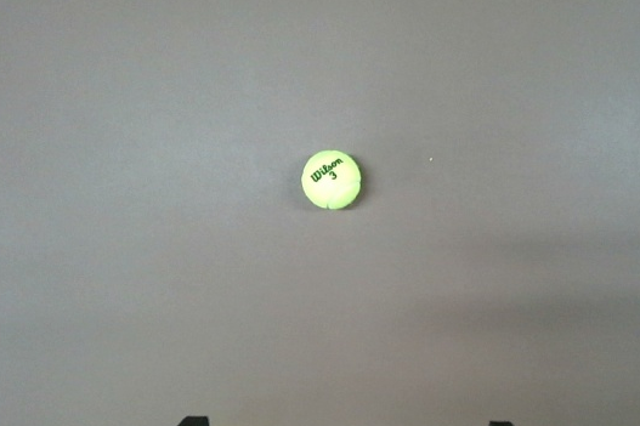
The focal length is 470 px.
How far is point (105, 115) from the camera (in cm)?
58.1
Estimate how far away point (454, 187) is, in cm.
58.5
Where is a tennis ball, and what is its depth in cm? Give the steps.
Position in the image: (330, 174)
Endpoints: (301, 180), (360, 180)
Size in pixels = 360 - 301 = 59 px
True size ≈ 6.6 cm
Depth = focal length · true size / size in pixels = 470 · 6.6 / 59 = 52.6 cm
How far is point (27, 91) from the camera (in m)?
0.579
